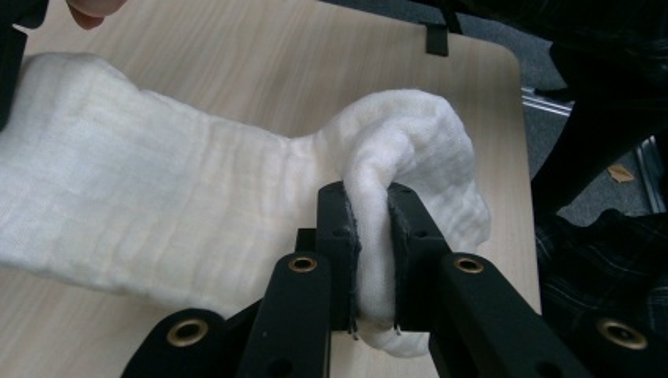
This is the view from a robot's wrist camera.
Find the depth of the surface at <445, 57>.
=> 32.5 cm.
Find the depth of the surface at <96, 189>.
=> 9.4 cm.
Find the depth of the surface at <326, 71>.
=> 29.9 cm.
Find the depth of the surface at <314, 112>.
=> 27.5 cm.
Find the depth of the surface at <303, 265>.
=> 7.4 cm.
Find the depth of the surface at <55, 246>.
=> 8.6 cm.
